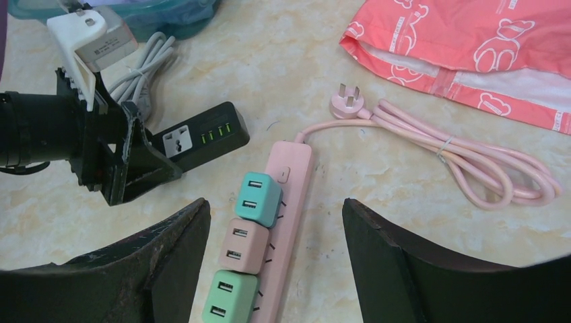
Of the green block @ (229, 306) or the pink plug, which one would someone be wrong to call the one on the right in this photo?

the green block

For someone standing behind the camera and facing the same way, is the pink plug to their right or left of the black power strip @ (217, 130)?

right

To tap the black power strip @ (217, 130) on the edge farthest from the gripper, which edge should the gripper aim for, right or left as seen by the camera?

left

